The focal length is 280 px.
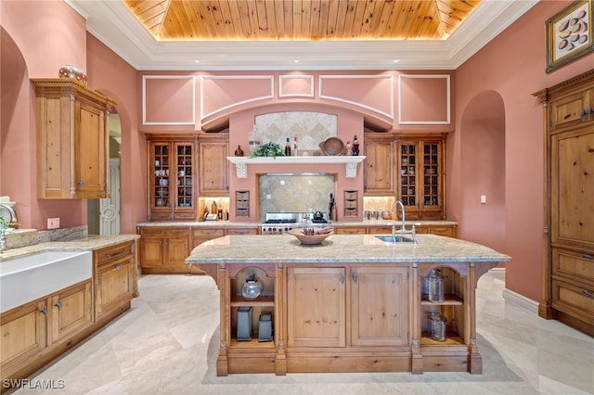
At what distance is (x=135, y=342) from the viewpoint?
8.75 feet

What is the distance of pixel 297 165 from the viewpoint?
16.4ft

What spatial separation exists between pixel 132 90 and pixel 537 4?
590 centimetres

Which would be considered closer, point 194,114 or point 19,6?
point 19,6

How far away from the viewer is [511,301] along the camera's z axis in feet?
11.7

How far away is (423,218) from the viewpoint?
5266 millimetres

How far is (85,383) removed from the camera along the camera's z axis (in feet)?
6.82

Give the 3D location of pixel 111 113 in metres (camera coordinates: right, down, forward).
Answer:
(-3.30, -1.50, 4.90)

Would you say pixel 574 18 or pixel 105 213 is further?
pixel 105 213

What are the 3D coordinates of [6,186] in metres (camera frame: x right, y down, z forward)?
(-2.87, -0.11, 2.71)

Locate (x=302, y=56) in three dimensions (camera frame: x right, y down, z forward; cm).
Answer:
(9, -238, 463)

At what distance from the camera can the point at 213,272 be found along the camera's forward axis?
213 centimetres

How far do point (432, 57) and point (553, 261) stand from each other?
3551 millimetres

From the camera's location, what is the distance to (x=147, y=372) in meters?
2.21

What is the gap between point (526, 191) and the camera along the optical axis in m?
3.42

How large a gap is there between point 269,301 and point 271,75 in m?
4.08

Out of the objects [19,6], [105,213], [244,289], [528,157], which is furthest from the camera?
[105,213]

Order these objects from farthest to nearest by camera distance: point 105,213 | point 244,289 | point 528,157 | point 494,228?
1. point 105,213
2. point 494,228
3. point 528,157
4. point 244,289

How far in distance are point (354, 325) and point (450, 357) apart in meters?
0.80

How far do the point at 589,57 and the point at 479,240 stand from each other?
301cm

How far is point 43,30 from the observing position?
113 inches

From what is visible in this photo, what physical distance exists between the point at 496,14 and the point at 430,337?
4.06 m

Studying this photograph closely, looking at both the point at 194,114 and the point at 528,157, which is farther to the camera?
the point at 194,114
